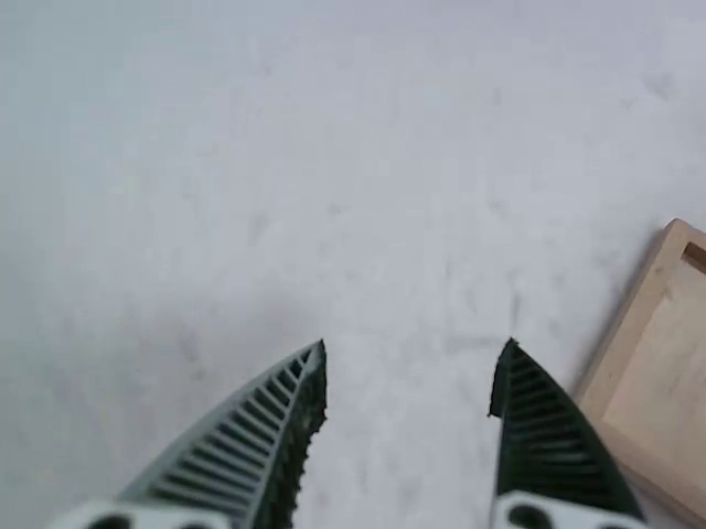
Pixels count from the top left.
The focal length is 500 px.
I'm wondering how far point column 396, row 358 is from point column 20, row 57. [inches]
~8.4 inches
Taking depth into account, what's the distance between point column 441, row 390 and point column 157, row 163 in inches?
About 5.8 inches apart.
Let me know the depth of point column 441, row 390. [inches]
Point column 441, row 390 sits about 7.1 inches away.
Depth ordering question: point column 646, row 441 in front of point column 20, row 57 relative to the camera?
Yep
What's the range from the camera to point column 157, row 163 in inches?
Roughly 8.2 inches.
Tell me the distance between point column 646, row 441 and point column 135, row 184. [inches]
Straight line: 8.6 inches.
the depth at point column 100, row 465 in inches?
6.4 inches, roughly.
